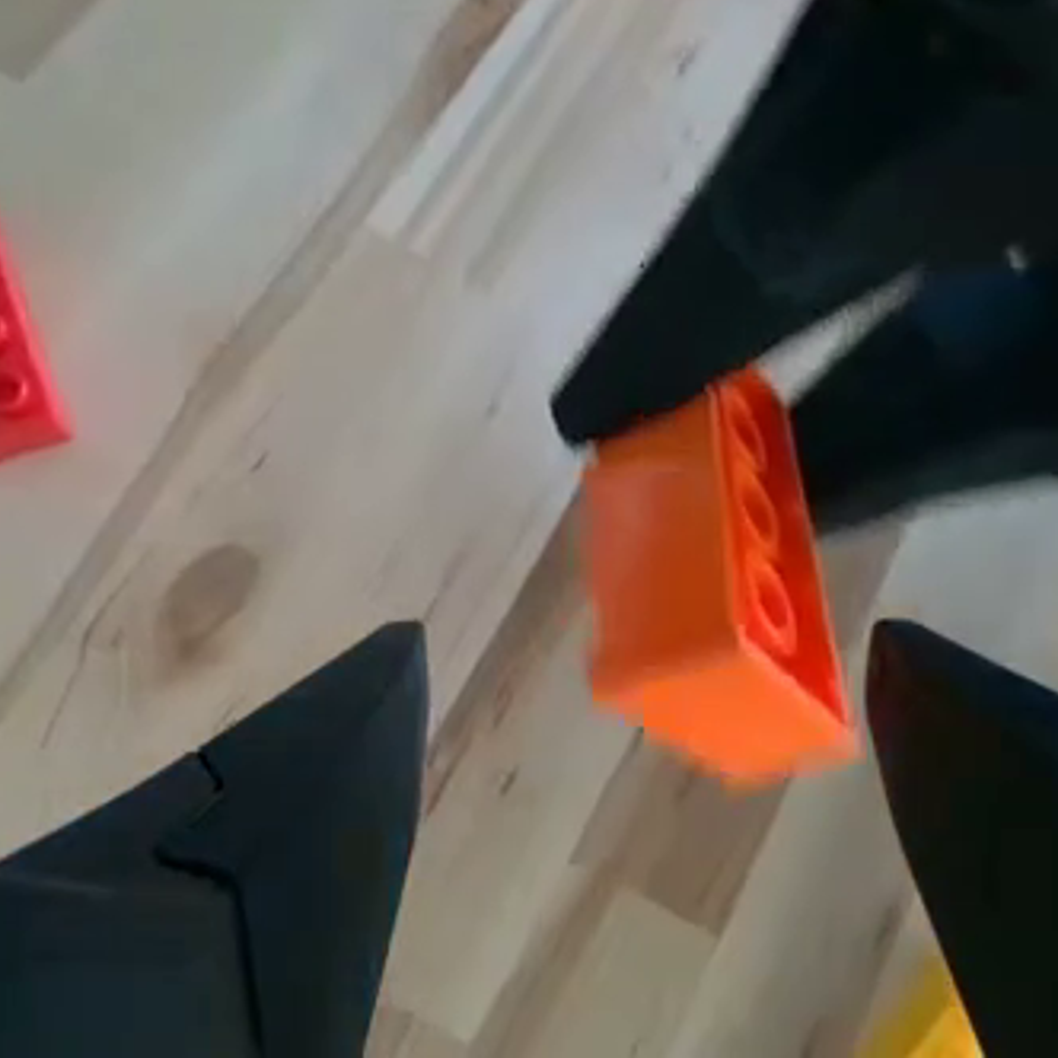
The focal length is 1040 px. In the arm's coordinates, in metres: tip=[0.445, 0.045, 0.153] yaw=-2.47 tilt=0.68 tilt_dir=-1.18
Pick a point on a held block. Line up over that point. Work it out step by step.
Held block: pixel (718, 578)
Spot straight below the gripper: (464, 737)
Error right in the image ~ 0.016 m
Error up in the image ~ 0.015 m
Image right, in the arm's axes = (cos(yaw), sin(yaw)) = (cos(-2.47), sin(-2.47)) = (-0.783, -0.622)
Image up, in the arm's axes = (-sin(yaw), cos(yaw)) = (0.622, -0.783)
Move = error right * image right + error up * image up = 0.016 * (-0.783, -0.622) + 0.015 * (0.622, -0.783) = (-0.003, -0.022) m
Target = tip + move = (0.445, 0.045) + (-0.003, -0.022) = (0.442, 0.023) m
Distance to move = sqrt((-0.003)**2 + (-0.022)**2) = 0.022 m
Lined up before moving (within 0.02 m)? 0.022 >= 0.02, so no
